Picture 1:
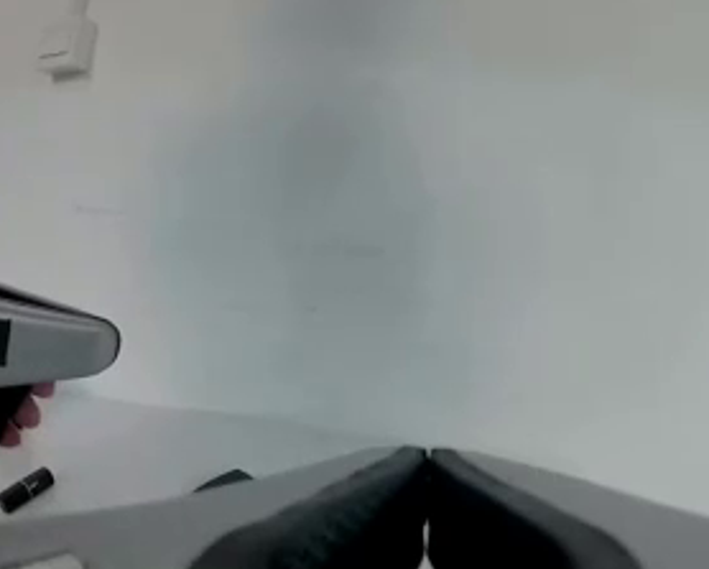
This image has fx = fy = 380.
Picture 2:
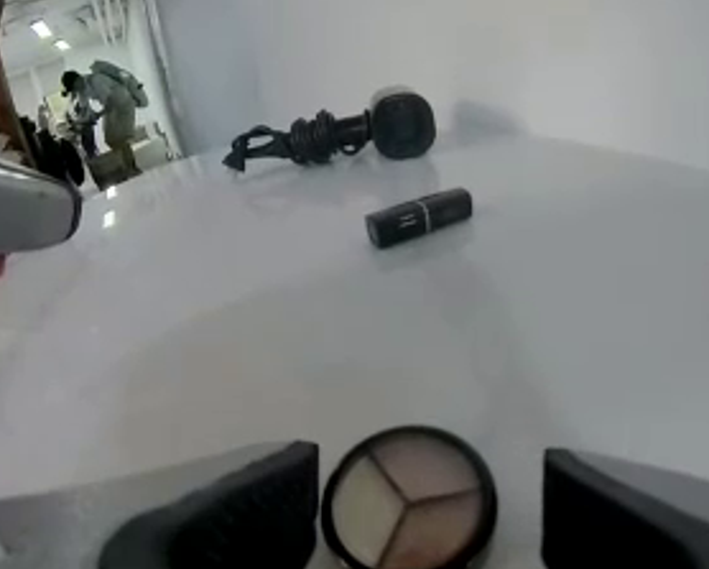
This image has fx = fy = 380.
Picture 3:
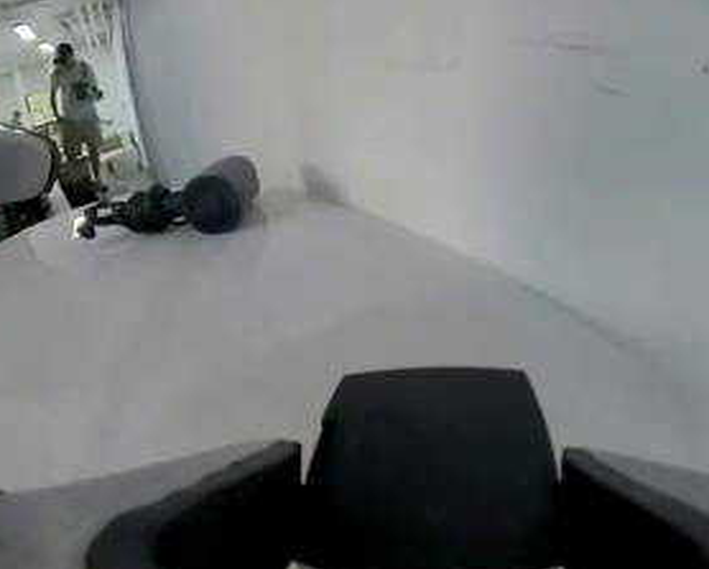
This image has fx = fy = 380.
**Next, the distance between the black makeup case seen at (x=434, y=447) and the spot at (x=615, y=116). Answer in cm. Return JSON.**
{"value_cm": 20.4}

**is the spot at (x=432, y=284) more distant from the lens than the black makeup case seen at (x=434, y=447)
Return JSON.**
{"value": true}

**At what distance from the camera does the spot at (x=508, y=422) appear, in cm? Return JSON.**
{"value_cm": 10.8}

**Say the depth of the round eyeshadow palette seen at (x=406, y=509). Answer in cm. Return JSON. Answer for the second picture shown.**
{"value_cm": 9.9}

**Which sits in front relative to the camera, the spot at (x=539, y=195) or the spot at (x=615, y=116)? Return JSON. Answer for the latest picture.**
{"value": "spot at (x=615, y=116)"}

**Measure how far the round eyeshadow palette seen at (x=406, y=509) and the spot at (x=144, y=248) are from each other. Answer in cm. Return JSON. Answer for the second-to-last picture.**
{"value_cm": 32.4}

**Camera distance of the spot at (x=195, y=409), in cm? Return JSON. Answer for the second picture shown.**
{"value_cm": 17.0}

